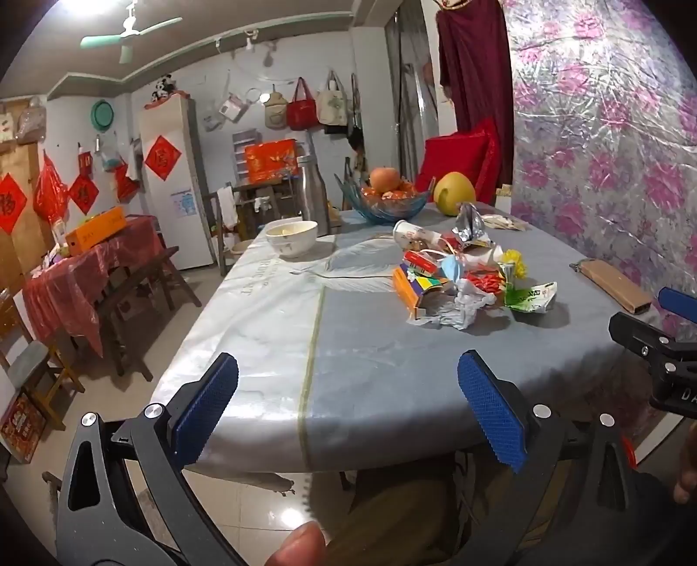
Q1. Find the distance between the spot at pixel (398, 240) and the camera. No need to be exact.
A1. Maybe 49 centimetres.

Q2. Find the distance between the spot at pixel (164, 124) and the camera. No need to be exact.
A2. Maybe 172 centimetres.

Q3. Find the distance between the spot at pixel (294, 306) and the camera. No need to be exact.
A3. Maybe 39 centimetres.

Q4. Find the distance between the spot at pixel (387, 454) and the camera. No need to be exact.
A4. Maybe 21 centimetres.

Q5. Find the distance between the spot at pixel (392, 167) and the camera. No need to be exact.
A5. Maybe 240 centimetres.

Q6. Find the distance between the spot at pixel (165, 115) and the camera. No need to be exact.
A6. Maybe 168 centimetres.

